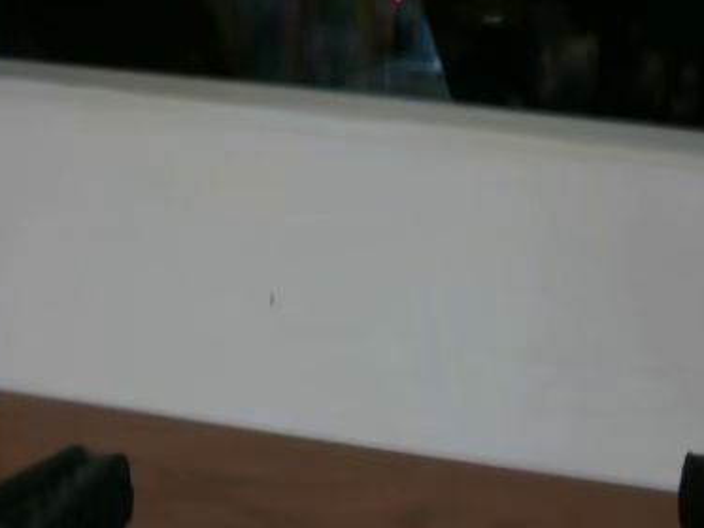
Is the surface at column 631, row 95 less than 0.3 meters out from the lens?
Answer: No
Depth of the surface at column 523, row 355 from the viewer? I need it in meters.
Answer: 0.623 meters
